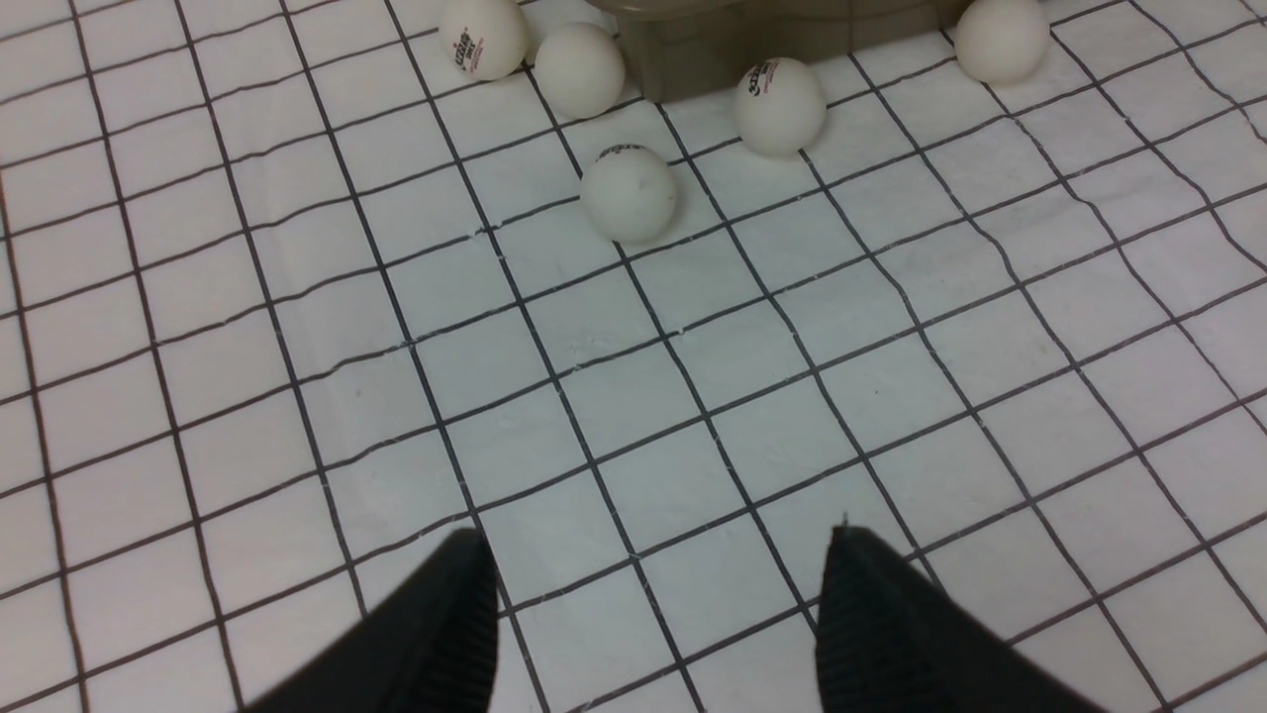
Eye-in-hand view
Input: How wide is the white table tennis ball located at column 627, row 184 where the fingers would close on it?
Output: 38 mm
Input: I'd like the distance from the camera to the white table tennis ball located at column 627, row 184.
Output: 355 mm
